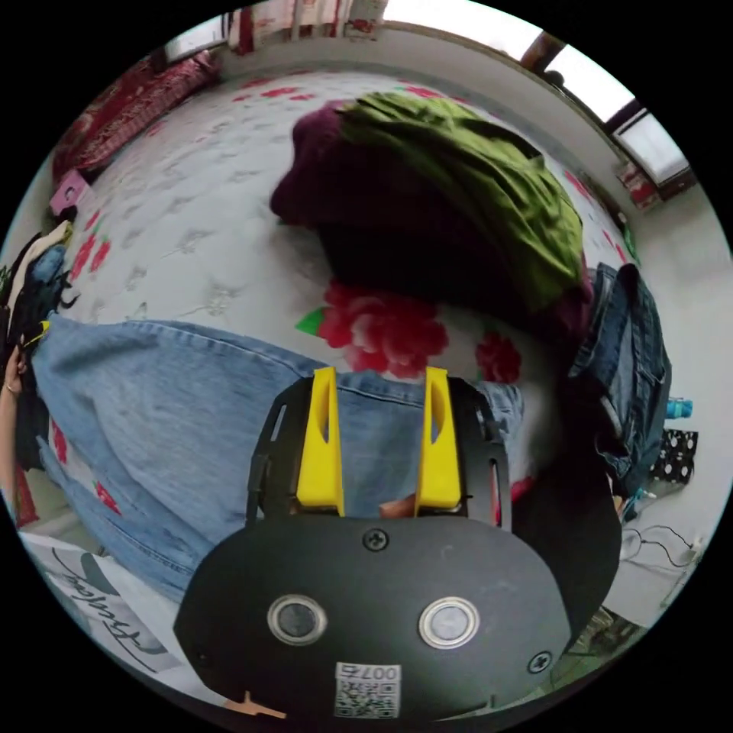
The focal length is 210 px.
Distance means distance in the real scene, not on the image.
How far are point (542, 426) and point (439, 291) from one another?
236 mm

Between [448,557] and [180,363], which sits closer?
[448,557]

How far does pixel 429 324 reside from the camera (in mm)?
217

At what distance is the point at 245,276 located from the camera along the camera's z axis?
19.3 centimetres

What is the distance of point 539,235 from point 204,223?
0.369m

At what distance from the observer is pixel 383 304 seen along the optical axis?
211mm

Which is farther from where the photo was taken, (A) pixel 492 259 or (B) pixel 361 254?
(B) pixel 361 254

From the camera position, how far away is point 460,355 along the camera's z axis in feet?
0.723

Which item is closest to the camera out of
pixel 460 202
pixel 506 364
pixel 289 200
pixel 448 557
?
pixel 448 557

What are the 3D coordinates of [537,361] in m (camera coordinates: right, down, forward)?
(0.233, -0.018, 0.242)

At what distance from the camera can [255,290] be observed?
7.61 inches

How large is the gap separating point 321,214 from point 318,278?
6.4 centimetres

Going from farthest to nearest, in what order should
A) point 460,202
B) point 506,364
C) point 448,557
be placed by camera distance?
point 506,364 → point 460,202 → point 448,557

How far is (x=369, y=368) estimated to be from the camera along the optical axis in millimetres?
203

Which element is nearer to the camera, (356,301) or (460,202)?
(460,202)

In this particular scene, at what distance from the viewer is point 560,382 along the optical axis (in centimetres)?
24.5

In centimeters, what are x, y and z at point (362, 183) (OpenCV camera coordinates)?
(-0.4, -14.2, 12.3)

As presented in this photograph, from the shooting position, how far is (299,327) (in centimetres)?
19.7

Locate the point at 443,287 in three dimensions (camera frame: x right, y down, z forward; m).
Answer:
(0.073, -0.083, 0.189)

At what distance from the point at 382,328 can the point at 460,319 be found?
93mm

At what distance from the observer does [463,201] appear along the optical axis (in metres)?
0.108

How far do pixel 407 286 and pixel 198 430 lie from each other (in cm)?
25.1

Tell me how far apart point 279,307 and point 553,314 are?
10.66 inches
